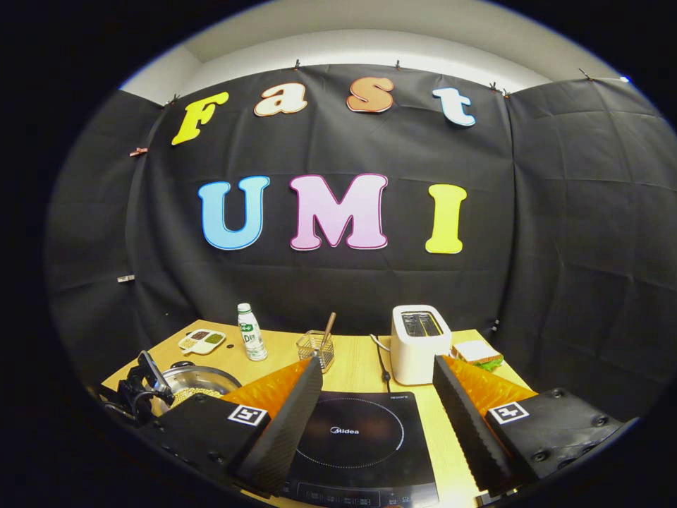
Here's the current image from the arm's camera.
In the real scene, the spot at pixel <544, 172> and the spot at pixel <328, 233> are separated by 101.5 cm, point to point.
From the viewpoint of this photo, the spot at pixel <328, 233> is 86.0 cm away.
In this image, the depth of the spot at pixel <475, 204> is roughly 81.3 cm.
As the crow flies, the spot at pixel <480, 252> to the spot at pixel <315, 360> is 93.4 cm.
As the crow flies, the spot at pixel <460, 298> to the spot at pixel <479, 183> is 58.8 cm.
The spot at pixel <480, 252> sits 83.2 cm from the camera.
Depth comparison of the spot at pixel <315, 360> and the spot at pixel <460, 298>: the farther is the spot at pixel <460, 298>.
